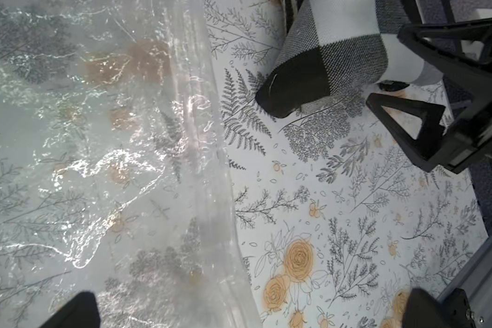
The side of the gripper that the vacuum bag seen at column 12, row 120 is on is the left.
Relative to where the jaws point in the wrist view, the checked scarf seen at column 340, row 9 is 4 cm up.
Measured along the approach axis, the fingertips are short of the vacuum bag seen at column 12, row 120 by 14 cm.
The lateral correction needed for the checked scarf seen at column 340, row 9 is to the right.
